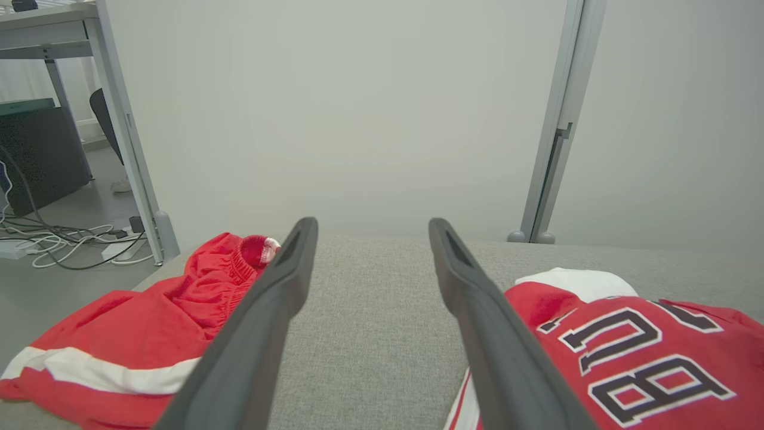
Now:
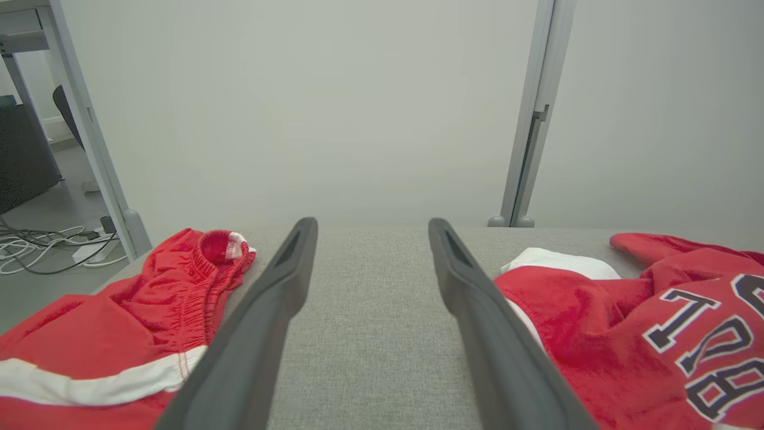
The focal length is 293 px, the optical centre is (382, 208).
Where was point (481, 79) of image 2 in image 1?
[504, 96]
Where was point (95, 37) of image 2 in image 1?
[139, 48]
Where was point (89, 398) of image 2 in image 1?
[145, 387]
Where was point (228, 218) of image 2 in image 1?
[253, 223]
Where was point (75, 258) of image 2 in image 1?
[104, 255]
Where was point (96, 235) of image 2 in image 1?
[125, 234]
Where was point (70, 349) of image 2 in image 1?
[124, 341]
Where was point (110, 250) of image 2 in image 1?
[136, 249]
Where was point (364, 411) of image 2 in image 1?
[397, 413]
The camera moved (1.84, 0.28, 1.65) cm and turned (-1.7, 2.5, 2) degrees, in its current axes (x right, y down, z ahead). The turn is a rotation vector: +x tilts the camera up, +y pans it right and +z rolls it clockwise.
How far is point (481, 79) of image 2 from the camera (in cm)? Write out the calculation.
Match in image 1: (504, 96)
Lens distortion: small
Without the rotation = (504, 96) rotated by (1.7, -2.5, -2) degrees = (487, 84)
Parallax in x = 487 - 481 = 6 px, too small to triangulate
Estimated depth ≈ 59.1 cm
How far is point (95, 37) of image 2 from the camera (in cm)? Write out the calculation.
Match in image 1: (139, 48)
Lens distortion: too large to triangulate
Estimated depth ≈ 58.7 cm
